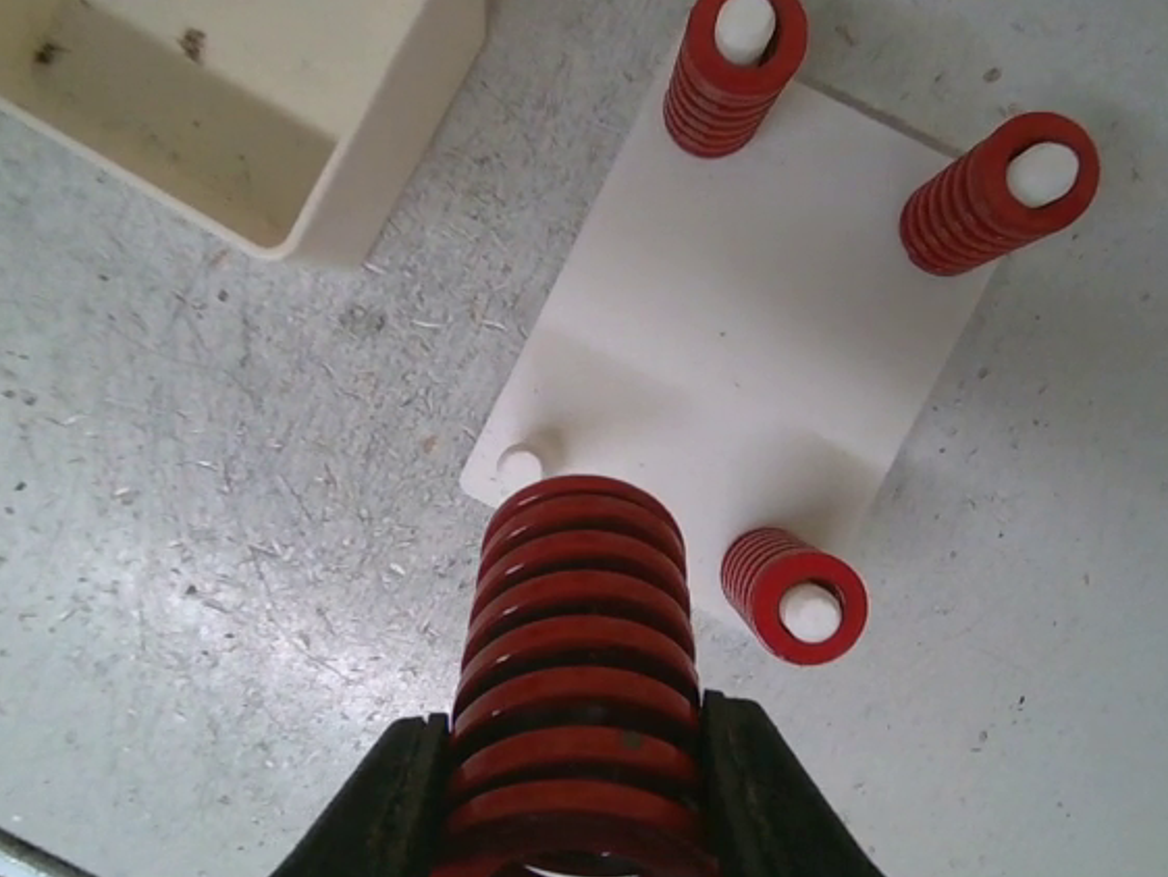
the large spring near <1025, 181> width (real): 2.7 cm
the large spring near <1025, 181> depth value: 19.3 cm
